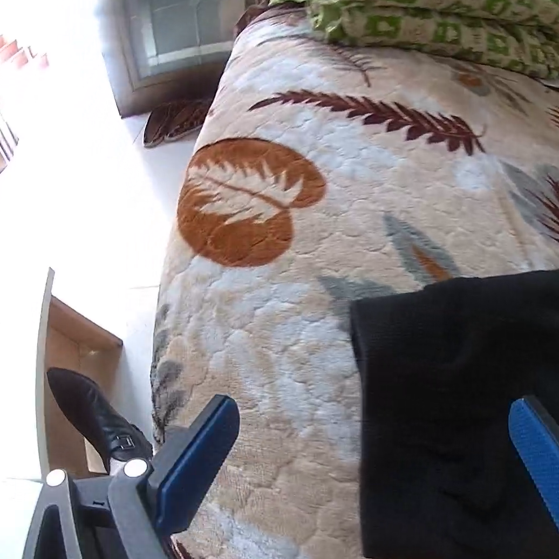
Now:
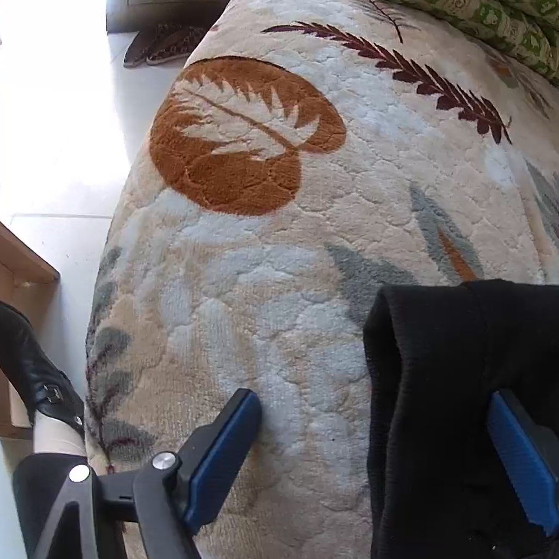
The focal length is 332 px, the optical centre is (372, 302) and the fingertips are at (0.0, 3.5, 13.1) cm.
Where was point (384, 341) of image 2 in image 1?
[356, 342]
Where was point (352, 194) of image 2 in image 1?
[335, 234]
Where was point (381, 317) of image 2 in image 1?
[352, 324]
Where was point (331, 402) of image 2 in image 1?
[330, 394]
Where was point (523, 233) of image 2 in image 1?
[502, 230]
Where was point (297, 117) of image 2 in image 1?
[285, 181]
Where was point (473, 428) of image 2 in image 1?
[440, 403]
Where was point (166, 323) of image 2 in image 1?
[207, 352]
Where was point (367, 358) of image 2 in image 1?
[355, 357]
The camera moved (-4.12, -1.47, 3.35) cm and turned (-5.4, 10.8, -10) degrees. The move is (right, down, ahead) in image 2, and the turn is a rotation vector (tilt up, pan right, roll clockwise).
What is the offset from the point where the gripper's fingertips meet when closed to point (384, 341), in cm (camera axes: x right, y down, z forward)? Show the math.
Same point in image 1: (356, 342)
Lens distortion: small
Corrected for the turn = (356, 342) rotated by (5.4, -10.8, 10) degrees = (288, 302)
Shift in x = 288 − 384 = -96 px
Pixels from centre = 288 − 372 = -84 px
Depth = (focal length × move right − pixels from centre × move ahead) ÷ shift = (332 × (-4.12) − (-84) × 3.35) ÷ (-96) = (-1367.84 − (-281.4)) ÷ (-96) = -1086.44 ÷ (-96) = 11.3 cm
Right of the camera = (x − centre x) × depth ÷ focal length = (384 − 372) × 11.3 ÷ 332 = 0.4 cm
Down from the camera = (y − centre y) × depth ÷ focal length = (341 − 302) × 11.3 ÷ 332 = 1.3 cm
From the fingertips = (right, down, depth) − fingertips = (0.4, 1.3, 11.3) − (0.0, 3.5, 13.1) = (0.4, -2.2, -1.8) cm
If I closed now, would that point be between the fingertips? no
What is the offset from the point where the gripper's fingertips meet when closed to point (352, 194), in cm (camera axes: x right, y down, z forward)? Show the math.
Same point in image 1: (335, 234)
Lens distortion: small
Corrected for the turn = (335, 234) rotated by (5.4, -10.8, 10) degrees = (284, 186)
Shift in x = 284 − 352 = -68 px
Pixels from centre = 284 − 372 = -88 px
Depth = (focal length × move right − pixels from centre × move ahead) ÷ shift = (332 × (-4.12) − (-88) × 3.35) ÷ (-68) = (-1367.84 − (-294.8)) ÷ (-68) = -1073.04 ÷ (-68) = 15.8 cm
Right of the camera ≈ -1.0 cm
Down from the camera ≈ -5.4 cm
From the fingertips = (right, down, depth) − fingertips = (-1.0, -5.4, 15.8) − (0.0, 3.5, 13.1) = (-1.0, -8.9, 2.7) cm
If I closed now, would that point be between the fingertips? no
